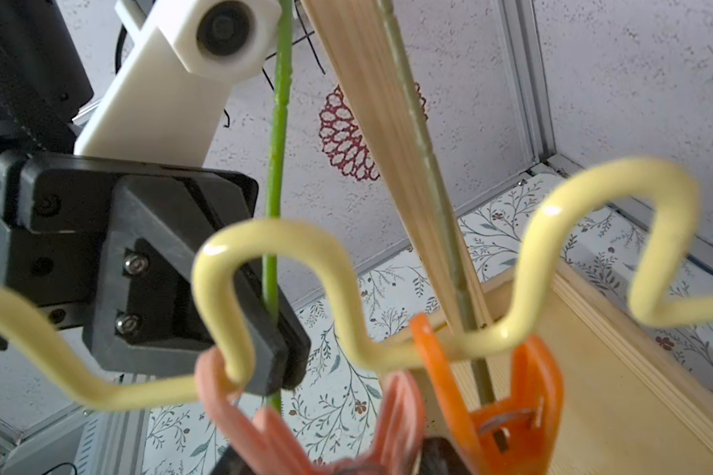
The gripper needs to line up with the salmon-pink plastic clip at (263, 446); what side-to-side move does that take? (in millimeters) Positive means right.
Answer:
-14
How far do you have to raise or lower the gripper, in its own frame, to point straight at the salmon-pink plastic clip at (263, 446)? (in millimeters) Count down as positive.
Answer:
-17
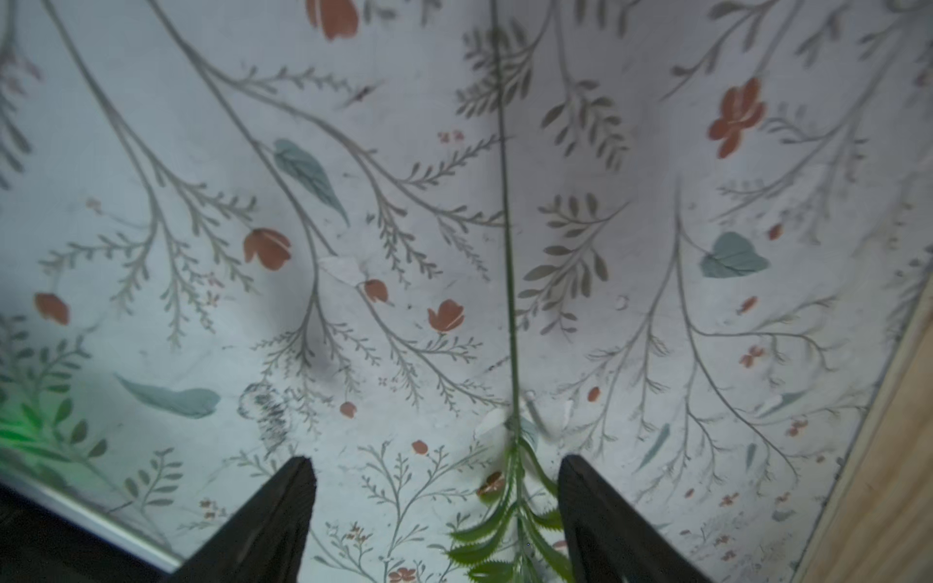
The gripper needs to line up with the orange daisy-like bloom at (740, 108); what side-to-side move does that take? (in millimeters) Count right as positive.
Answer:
+90
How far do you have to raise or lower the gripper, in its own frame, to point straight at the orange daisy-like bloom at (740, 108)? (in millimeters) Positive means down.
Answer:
-89
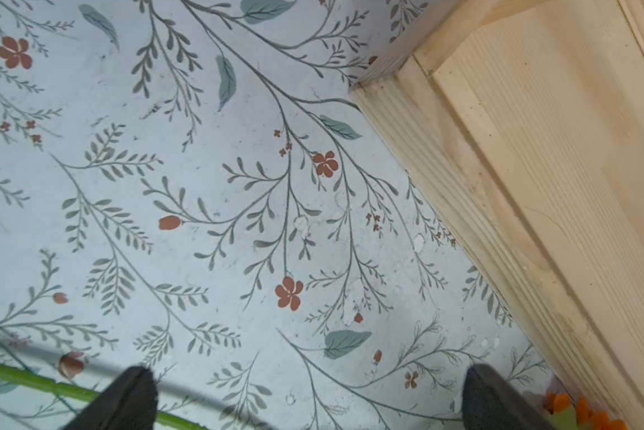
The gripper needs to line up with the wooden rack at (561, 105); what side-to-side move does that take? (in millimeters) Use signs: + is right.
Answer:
+180
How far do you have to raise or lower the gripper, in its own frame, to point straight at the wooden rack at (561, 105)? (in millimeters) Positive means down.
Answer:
-6
